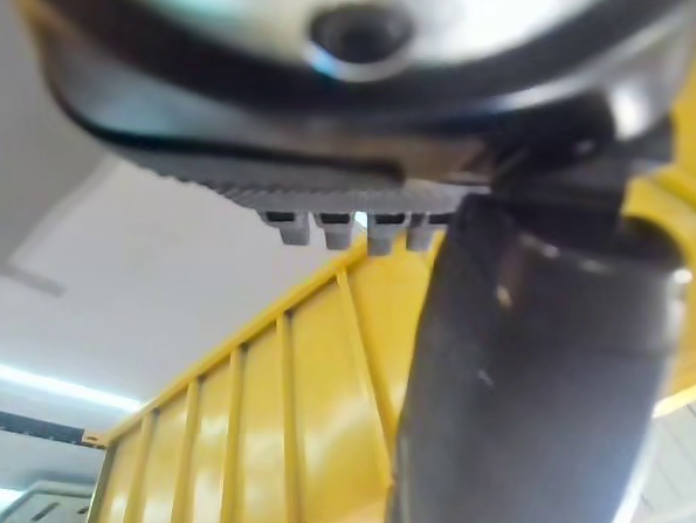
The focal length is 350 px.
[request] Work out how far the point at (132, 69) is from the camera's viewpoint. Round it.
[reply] It's roughly 4 centimeters from the lens.
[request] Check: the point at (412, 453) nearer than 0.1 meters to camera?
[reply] Yes
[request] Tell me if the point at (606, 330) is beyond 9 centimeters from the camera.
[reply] No
